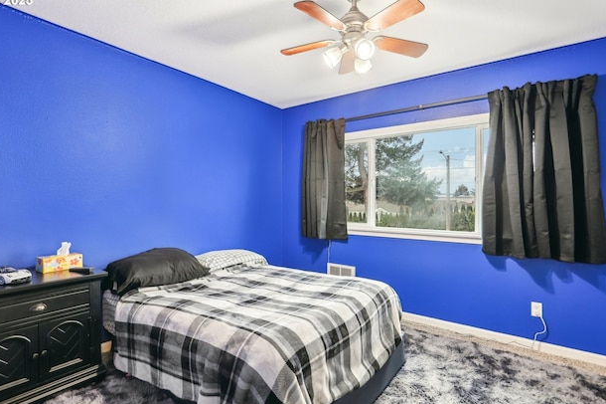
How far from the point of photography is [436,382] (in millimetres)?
2209

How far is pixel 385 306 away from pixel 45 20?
3202 mm

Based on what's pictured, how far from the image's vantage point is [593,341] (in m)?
2.56

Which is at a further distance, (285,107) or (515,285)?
(285,107)

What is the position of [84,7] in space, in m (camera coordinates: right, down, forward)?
(-1.46, -1.30, 2.19)

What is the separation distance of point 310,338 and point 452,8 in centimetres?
230

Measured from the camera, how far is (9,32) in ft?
7.21

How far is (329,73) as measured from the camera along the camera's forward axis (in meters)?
3.29

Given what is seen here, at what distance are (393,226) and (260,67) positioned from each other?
221cm

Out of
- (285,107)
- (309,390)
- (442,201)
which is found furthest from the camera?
(285,107)

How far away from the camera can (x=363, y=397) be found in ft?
6.07

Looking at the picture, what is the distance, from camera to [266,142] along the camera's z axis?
4.25 meters

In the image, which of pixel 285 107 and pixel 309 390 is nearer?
pixel 309 390

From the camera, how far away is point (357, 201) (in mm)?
3978

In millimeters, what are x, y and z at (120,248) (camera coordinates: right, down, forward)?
(-1551, 393, 2767)

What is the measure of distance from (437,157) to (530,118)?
89 centimetres

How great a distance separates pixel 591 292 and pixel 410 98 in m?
2.34

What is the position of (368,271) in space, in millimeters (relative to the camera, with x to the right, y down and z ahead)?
(752, 797, 3733)

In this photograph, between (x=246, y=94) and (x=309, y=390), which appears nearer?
(x=309, y=390)

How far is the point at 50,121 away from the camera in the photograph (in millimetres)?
2375

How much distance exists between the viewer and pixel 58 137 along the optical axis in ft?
7.92

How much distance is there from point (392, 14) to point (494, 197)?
1899 millimetres

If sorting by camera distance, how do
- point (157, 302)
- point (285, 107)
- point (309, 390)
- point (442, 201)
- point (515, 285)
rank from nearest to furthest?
point (309, 390)
point (157, 302)
point (515, 285)
point (442, 201)
point (285, 107)
